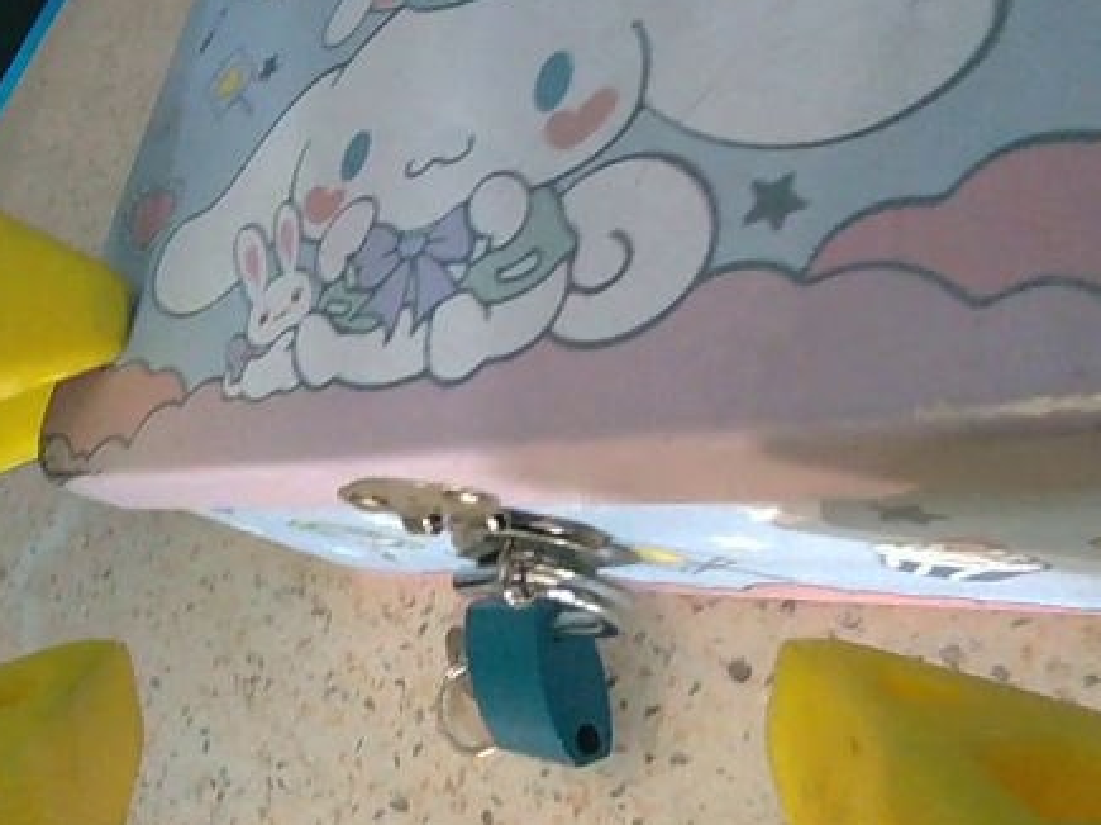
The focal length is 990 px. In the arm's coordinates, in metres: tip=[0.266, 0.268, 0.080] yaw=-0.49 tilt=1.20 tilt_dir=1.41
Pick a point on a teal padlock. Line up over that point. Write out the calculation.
Teal padlock: at (535, 687)
Spot straight below the gripper: (451, 689)
Gap right in the image ≈ -0.025 m, after correcting for the viewing angle (in raw pixels, the point is right of the landing spot)
Gap up in the image ≈ 0.014 m
Image right, in the arm's axes = (cos(yaw), sin(yaw)) = (cos(-0.49), sin(-0.49)) = (0.882, -0.471)
Image up, in the arm's axes = (-sin(yaw), cos(yaw)) = (0.471, 0.882)
Move = gap right × image right + gap up × image up = -0.025 × (0.882, -0.471) + 0.014 × (0.471, 0.882) = (-0.015, 0.024) m
Target = tip + move = (0.266, 0.268) + (-0.015, 0.024) = (0.251, 0.292) m
Distance to move = √((-0.015)² + 0.024²) = 0.028 m
Lined up before the move (within 0.02 m)? 0.028 ≥ 0.02, so no
